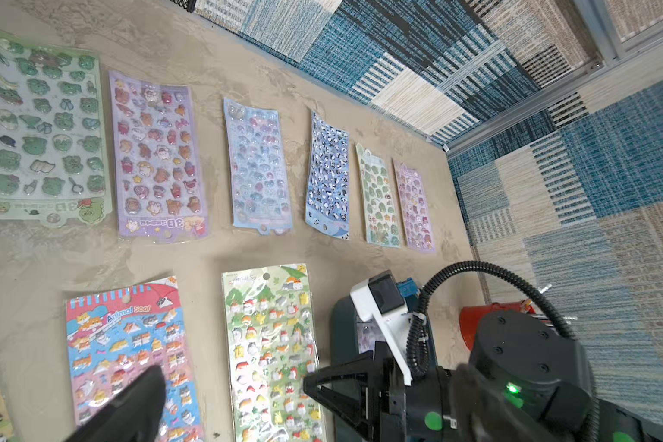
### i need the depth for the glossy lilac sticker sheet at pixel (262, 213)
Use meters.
From the lens, the glossy lilac sticker sheet at pixel (262, 213) is about 0.412 m away.

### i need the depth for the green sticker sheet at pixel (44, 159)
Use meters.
From the lens, the green sticker sheet at pixel (44, 159) is about 0.285 m away.

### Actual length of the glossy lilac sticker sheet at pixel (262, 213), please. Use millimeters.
The length of the glossy lilac sticker sheet at pixel (262, 213) is about 195 mm.

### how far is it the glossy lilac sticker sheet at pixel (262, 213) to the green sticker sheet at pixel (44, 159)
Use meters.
The glossy lilac sticker sheet at pixel (262, 213) and the green sticker sheet at pixel (44, 159) sit about 0.236 m from each other.

